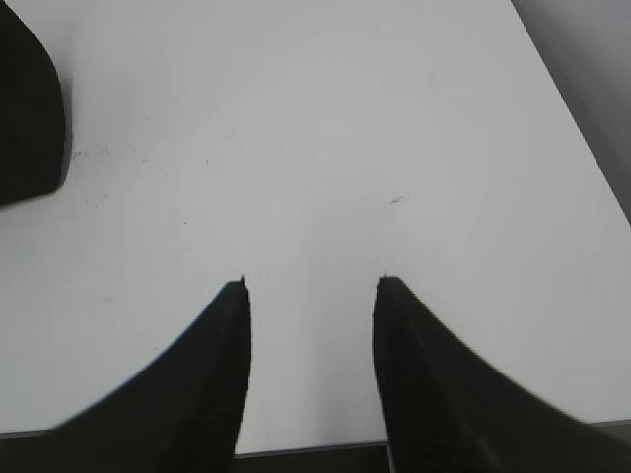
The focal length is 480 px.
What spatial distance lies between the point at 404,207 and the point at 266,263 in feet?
0.394

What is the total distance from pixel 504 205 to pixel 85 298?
32.9 cm

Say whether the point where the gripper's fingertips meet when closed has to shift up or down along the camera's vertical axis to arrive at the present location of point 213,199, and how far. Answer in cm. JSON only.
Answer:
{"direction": "up", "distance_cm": 4.1}

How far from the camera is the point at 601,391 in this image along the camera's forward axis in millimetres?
310

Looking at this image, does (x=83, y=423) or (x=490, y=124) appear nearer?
(x=83, y=423)

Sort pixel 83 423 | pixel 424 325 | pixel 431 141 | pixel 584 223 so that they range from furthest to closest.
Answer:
pixel 431 141
pixel 584 223
pixel 424 325
pixel 83 423

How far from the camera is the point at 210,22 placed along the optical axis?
1.757ft

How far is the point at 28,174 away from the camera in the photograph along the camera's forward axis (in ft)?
1.284

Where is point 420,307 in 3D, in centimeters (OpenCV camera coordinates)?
(2.2, 1.9, 10.2)

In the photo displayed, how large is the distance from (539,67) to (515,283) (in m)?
0.243

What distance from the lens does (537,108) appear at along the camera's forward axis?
0.447 meters

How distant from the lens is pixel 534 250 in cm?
36.6

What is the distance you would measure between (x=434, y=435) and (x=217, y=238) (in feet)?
1.065

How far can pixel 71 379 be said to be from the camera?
326 mm

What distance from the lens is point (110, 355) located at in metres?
0.334

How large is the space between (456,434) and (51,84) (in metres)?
0.481

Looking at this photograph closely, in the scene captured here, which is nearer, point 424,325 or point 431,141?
point 424,325

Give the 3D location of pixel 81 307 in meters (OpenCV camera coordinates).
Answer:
(-0.172, 0.065, 0.355)

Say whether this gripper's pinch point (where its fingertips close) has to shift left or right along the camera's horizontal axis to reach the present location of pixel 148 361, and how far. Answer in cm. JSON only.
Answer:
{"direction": "left", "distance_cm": 11.4}

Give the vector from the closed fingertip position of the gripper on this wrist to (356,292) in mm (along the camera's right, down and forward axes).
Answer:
(29, 28, 232)

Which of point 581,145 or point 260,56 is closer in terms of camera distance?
point 581,145

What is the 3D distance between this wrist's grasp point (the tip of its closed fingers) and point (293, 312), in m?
0.229

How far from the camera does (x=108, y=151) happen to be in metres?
0.438

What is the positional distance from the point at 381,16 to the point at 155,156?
0.943ft

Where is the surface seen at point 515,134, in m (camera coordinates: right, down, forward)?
(0.175, -0.074, 0.430)

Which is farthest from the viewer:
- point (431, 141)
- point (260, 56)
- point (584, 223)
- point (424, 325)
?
point (260, 56)

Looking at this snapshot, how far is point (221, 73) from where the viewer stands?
0.489 m
